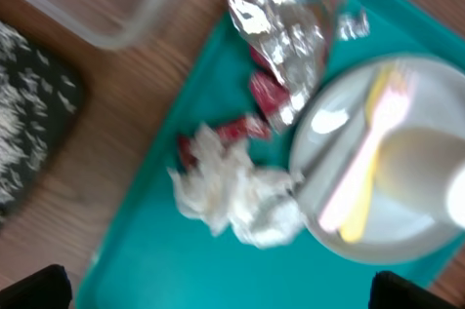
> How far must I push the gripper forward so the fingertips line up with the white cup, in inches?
4.6
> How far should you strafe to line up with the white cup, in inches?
right 6.3
